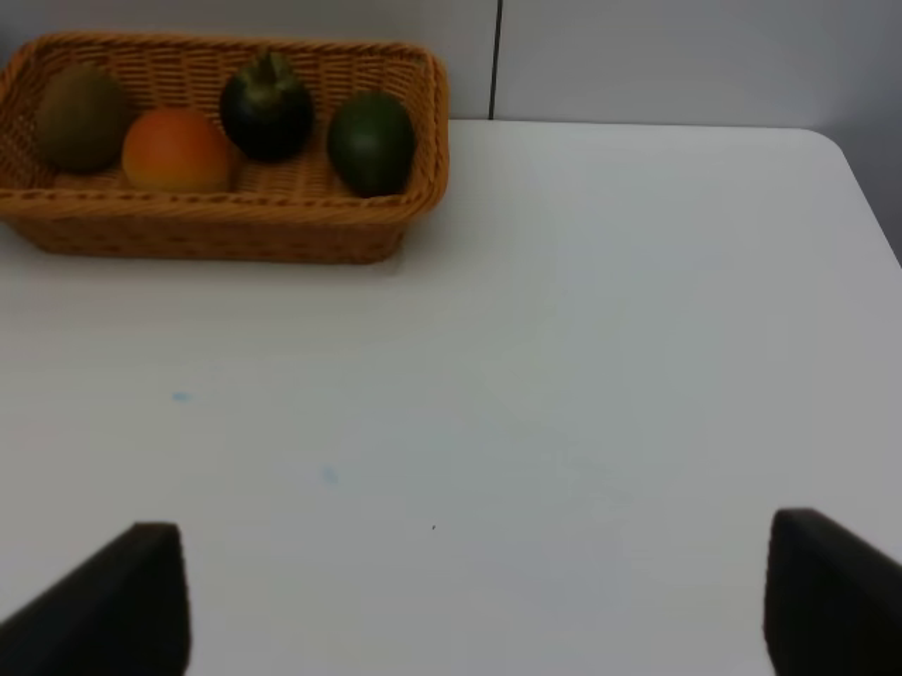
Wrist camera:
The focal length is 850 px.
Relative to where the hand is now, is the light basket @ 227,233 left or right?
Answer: Left.
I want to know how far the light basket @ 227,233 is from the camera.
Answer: 51.7 cm.
